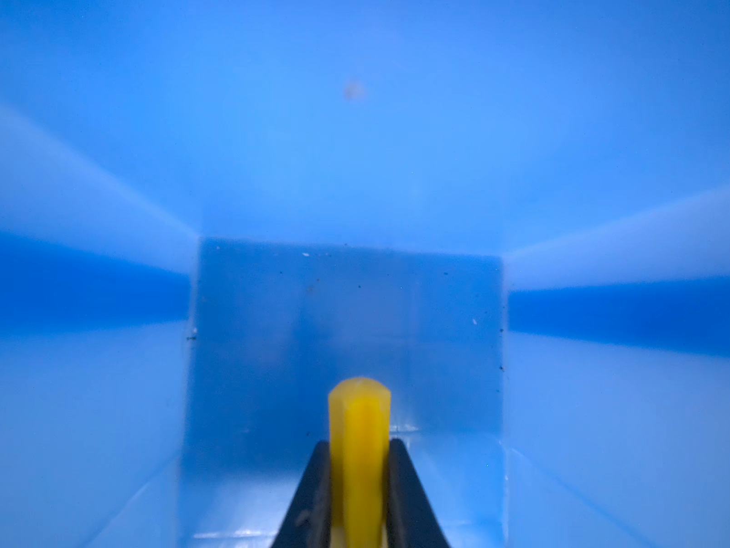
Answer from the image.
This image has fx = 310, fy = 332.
Operator: how far the spot at pixel (611, 389) from the spot at pixel (408, 276)
(in inches) Round it.
Robot: ~3 in
Operator: How much extra distance from the camera does the spot at pixel (408, 276) have compared with the spot at pixel (613, 369)? (in inches) Round it.
Robot: ~2 in
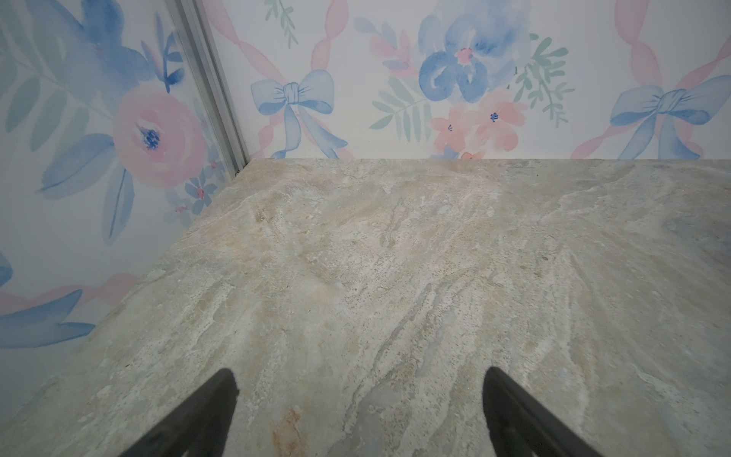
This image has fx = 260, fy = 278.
Operator: how far the spot at pixel (62, 179) from the spot at pixel (476, 254)
(in inches) Round it.
Robot: ~16 in
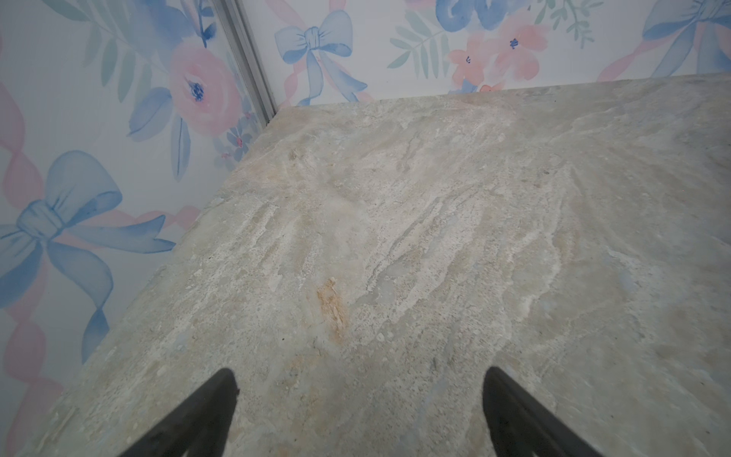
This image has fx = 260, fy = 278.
Operator: how far the spot at pixel (385, 118) from the spot at pixel (612, 339)
(in inches) Round it.
Robot: ~15 in
